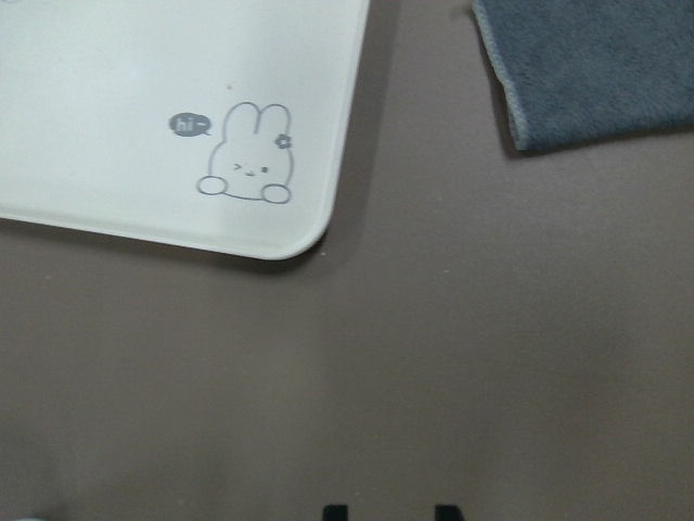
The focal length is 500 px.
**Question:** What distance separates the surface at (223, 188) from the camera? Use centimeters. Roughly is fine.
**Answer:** roughly 31 centimeters

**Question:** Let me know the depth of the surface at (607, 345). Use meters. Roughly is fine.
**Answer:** roughly 0.26 meters

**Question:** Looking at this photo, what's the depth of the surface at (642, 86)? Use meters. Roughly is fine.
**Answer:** roughly 0.27 meters

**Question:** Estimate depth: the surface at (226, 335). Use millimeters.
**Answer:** roughly 292 millimeters

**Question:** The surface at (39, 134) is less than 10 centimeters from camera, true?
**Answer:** no

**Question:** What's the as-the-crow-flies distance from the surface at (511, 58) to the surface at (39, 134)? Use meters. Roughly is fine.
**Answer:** roughly 0.31 meters

